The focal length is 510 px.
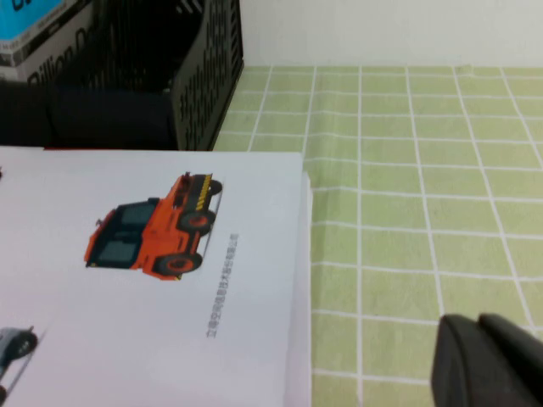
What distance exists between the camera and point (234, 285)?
243 millimetres

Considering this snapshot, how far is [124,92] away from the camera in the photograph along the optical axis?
0.308 m

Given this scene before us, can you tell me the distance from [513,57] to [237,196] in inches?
14.30

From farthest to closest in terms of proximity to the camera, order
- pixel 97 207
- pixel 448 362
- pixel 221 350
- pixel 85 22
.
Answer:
1. pixel 85 22
2. pixel 97 207
3. pixel 221 350
4. pixel 448 362

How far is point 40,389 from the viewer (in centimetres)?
20.6

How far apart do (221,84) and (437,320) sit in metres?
0.267

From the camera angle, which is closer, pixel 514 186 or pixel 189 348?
pixel 189 348

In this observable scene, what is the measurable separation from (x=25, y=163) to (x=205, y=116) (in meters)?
0.136

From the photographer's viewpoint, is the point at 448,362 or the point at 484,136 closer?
the point at 448,362

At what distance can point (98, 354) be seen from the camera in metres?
0.216

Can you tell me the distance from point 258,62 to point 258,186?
0.284m

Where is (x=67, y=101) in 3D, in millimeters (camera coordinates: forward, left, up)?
(318, 121, 67)

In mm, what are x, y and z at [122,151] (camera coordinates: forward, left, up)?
(326, 90, 37)

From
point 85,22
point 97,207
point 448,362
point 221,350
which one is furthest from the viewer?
point 85,22

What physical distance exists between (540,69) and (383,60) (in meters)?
0.148

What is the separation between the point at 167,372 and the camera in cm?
20.9

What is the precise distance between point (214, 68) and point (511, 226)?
252 mm

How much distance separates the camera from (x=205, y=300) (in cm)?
23.6

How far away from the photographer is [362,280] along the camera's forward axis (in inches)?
12.42

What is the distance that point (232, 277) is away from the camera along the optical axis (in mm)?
246

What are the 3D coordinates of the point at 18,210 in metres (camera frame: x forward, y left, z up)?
(0.291, 0.139, -0.001)

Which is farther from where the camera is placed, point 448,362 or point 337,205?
point 337,205

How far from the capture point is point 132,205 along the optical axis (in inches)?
11.31
